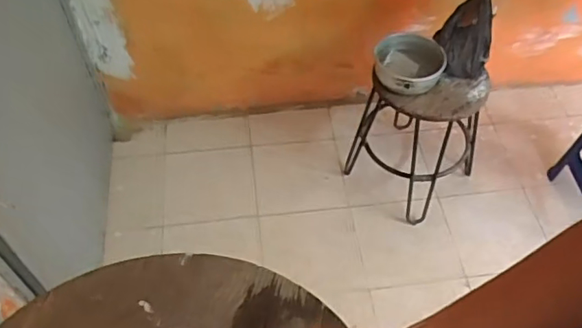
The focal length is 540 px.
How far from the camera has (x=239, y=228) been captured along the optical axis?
1.761 meters

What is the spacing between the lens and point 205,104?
6.796ft

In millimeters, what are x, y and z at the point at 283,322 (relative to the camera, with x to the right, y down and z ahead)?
(-10, 220, 748)

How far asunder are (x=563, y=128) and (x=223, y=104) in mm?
1305

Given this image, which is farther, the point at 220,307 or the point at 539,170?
the point at 539,170

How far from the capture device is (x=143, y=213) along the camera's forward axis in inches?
70.84

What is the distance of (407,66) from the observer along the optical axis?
1547mm

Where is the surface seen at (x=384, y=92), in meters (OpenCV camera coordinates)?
(0.260, -0.197, 1.497)

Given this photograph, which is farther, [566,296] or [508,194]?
[508,194]

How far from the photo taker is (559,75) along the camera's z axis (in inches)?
84.93

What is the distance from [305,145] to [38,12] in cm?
94.9

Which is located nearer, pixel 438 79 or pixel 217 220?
pixel 438 79

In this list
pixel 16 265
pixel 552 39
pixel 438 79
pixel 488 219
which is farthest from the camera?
pixel 552 39

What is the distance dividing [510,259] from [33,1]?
5.325 ft

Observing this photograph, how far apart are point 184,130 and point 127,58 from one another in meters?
0.334

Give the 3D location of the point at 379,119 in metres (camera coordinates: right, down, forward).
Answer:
(0.326, -0.163, 1.978)

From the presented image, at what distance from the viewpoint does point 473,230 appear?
5.751 ft

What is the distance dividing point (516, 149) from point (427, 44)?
0.678m

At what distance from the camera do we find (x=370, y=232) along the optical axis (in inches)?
69.05

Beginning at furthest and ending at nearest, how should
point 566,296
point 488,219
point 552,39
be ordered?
point 552,39 → point 488,219 → point 566,296

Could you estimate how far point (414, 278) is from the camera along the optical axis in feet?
5.356

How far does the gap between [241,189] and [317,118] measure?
1.440 ft

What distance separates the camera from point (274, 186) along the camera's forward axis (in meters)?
1.865
